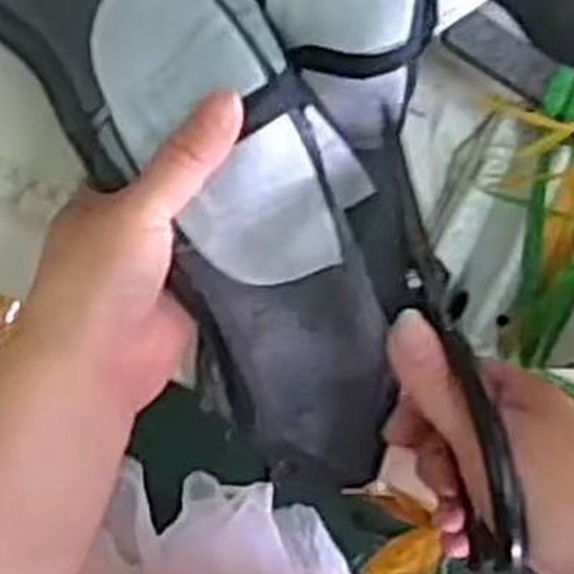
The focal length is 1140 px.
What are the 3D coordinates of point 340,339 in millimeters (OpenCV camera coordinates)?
(23, 23, 507)

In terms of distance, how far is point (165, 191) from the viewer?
0.430 meters

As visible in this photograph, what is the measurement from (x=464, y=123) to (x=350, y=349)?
0.132 metres

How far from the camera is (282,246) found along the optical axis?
1.569 feet

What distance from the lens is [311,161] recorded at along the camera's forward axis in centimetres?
46.8

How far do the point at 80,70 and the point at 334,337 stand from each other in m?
0.159

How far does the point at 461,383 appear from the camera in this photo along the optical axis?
416 millimetres

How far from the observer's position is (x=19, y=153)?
1.737 ft

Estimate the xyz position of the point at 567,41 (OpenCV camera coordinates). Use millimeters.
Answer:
(128, -113, 551)

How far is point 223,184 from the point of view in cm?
45.9

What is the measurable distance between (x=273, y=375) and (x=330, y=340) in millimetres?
30

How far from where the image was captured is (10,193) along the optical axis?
52.9cm

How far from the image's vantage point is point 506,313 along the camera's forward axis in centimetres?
51.6

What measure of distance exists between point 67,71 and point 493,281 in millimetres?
211

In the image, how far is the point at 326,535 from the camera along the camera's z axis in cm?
99.2

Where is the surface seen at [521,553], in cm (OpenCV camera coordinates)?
(8.3, 9.5, 41.0)

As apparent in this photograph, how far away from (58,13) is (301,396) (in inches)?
7.54
